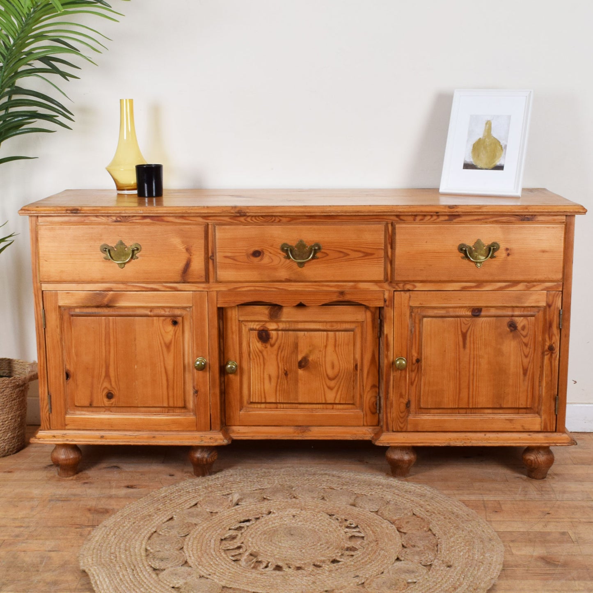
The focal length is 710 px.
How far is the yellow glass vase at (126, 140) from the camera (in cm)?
236.9
